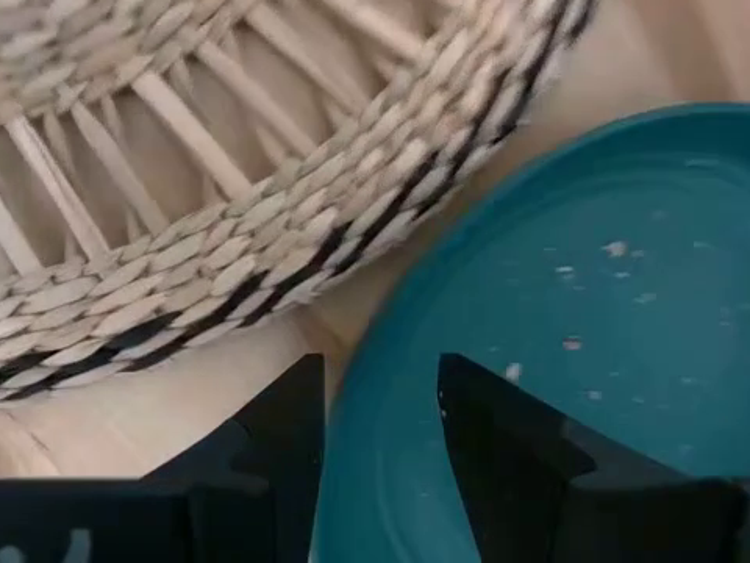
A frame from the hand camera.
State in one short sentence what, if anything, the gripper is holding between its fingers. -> The gripper isn't holding anything between its fingers.
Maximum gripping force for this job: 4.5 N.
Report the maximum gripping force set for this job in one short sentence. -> The maximum gripping force is 4.5 N.
How far must I push the gripper forward so the fingertips line up with the woven placemat at (78, 186)? -> The woven placemat at (78, 186) is 1.7 centimeters ahead.
For the fingers to point straight at the woven placemat at (78, 186), how much horizontal and vertical travel is needed? -> 6.9 centimeters left and 3.6 centimeters up to line up with the woven placemat at (78, 186).
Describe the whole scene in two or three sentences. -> A black two-fingered gripper is seen from above a light wood-toned surface. A round teal dish with small pale specks on it is at the right, and a beige woven item with a black-accented rim is at the upper left.
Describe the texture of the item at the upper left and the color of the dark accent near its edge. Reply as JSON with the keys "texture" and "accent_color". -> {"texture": "woven", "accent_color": "black"}
